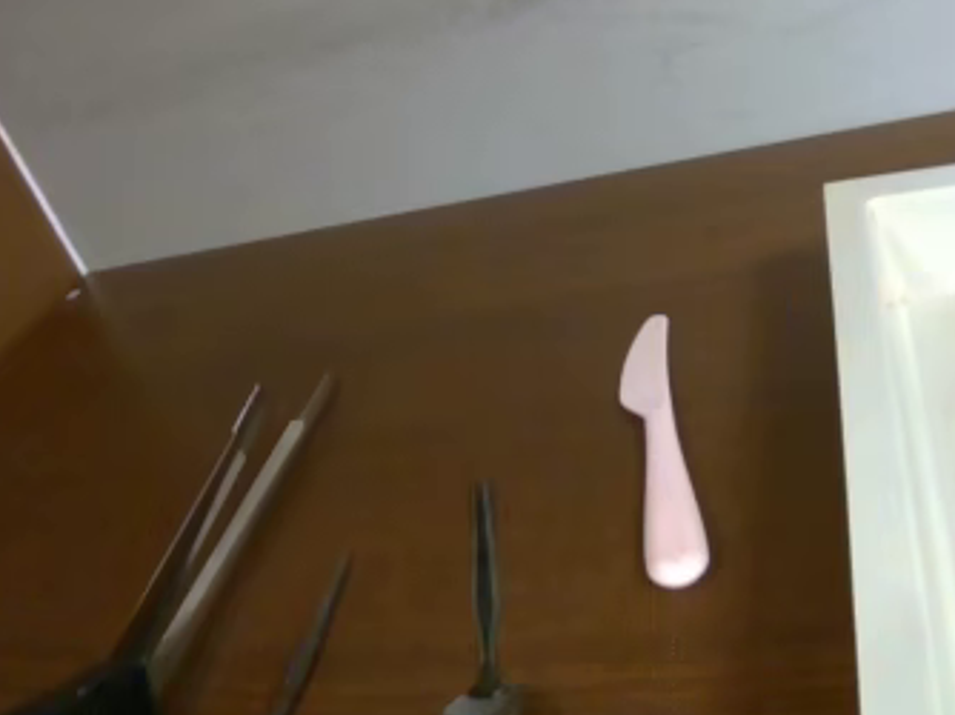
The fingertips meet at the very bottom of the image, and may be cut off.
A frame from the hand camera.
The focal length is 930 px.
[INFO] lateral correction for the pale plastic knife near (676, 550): right
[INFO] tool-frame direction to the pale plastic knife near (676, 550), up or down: down
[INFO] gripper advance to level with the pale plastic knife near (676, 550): 0.19 m
